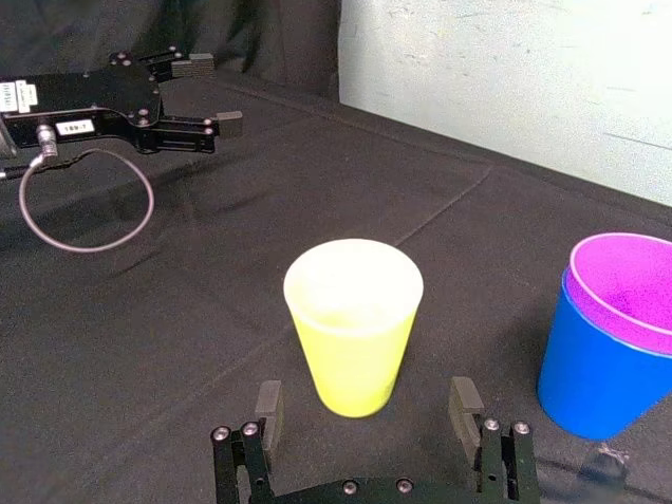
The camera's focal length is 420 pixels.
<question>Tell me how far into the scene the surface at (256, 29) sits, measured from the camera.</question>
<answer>77.7 cm, roughly.</answer>
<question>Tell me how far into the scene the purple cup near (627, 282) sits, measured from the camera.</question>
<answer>20.7 cm, roughly.</answer>
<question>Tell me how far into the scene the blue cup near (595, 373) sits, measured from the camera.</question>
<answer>17.9 cm, roughly.</answer>
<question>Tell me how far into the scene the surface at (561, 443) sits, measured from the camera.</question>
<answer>21.2 cm, roughly.</answer>
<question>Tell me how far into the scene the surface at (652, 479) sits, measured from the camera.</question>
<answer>19.6 cm, roughly.</answer>
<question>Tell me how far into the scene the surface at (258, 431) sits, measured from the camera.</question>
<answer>14.9 cm, roughly.</answer>
